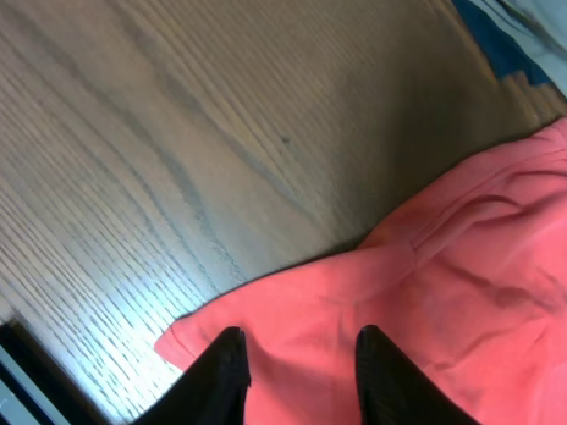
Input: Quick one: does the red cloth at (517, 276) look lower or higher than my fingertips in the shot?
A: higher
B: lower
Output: A: higher
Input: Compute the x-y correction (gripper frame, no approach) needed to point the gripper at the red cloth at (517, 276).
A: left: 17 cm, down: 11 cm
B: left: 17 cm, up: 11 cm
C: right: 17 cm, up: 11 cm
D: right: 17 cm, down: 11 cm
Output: D: right: 17 cm, down: 11 cm
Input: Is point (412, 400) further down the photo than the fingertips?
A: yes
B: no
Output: A: yes
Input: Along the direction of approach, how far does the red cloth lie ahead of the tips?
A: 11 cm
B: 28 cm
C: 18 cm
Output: C: 18 cm
